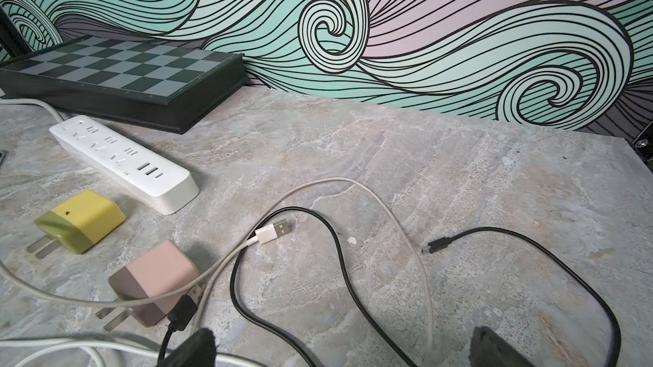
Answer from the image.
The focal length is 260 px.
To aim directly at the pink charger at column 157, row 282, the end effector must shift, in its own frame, down.
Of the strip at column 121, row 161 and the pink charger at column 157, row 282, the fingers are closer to the pink charger.
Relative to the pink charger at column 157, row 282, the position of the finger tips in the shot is lower.
